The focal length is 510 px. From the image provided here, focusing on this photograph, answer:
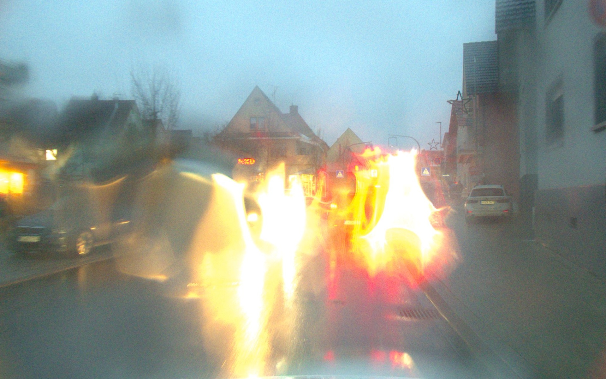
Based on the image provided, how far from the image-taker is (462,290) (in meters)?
7.50

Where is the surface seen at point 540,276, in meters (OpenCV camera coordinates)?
(3.67, 1.35, 8.04)

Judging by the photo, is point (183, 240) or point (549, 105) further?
point (183, 240)

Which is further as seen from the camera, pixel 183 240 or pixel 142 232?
pixel 183 240

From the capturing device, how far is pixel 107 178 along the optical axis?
5302cm

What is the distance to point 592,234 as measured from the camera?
26.9ft

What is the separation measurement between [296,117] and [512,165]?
44761mm

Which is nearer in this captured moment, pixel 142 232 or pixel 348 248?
pixel 142 232

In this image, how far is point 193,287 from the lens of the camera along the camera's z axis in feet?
25.5

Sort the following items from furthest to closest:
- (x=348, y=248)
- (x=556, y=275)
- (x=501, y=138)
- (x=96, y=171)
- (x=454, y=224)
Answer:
(x=96, y=171)
(x=501, y=138)
(x=454, y=224)
(x=348, y=248)
(x=556, y=275)

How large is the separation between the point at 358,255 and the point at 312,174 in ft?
125

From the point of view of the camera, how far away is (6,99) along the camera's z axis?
125ft

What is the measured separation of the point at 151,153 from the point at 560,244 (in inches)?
490

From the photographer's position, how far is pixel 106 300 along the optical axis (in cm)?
692

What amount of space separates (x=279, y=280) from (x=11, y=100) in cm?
3785

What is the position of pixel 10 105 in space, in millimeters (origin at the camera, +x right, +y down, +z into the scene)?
(-20879, -5398, 35834)

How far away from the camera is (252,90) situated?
200 feet

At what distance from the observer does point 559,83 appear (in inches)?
426

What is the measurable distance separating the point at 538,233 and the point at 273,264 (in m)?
6.93

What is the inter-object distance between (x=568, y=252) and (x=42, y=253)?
430 inches

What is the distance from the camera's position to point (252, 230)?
15.3 meters

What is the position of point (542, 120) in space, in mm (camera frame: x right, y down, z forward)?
(5851, -1572, 12698)

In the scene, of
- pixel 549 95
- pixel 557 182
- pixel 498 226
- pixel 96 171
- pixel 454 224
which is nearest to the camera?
pixel 557 182
